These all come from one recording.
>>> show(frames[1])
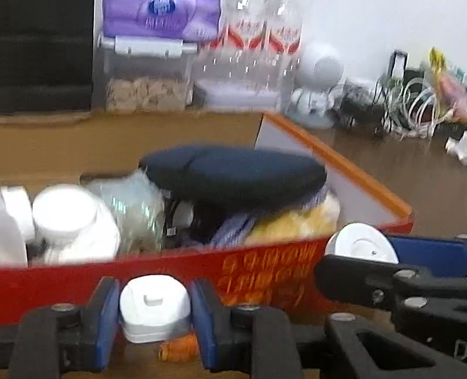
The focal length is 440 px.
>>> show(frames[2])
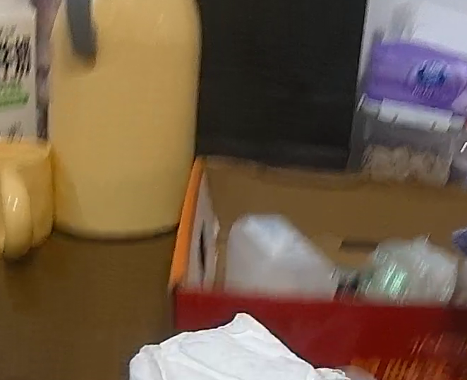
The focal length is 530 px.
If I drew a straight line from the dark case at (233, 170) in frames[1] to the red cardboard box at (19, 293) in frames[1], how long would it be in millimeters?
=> Around 144 mm.
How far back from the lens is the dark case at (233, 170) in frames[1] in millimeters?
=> I'd estimate 268 mm.
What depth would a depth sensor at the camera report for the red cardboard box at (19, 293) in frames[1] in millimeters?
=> Its depth is about 182 mm.
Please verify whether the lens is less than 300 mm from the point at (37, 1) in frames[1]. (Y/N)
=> N
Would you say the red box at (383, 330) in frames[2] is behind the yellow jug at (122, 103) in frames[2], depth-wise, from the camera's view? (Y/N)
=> N
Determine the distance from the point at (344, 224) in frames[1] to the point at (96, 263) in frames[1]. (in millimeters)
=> Looks like 218 mm.
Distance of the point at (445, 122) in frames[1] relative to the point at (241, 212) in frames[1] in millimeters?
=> About 662 mm, straight-line.
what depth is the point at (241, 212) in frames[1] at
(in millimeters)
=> 272 mm from the camera.
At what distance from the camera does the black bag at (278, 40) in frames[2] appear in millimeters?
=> It's 560 mm away.
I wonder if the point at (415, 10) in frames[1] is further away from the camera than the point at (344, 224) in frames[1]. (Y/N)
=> Y
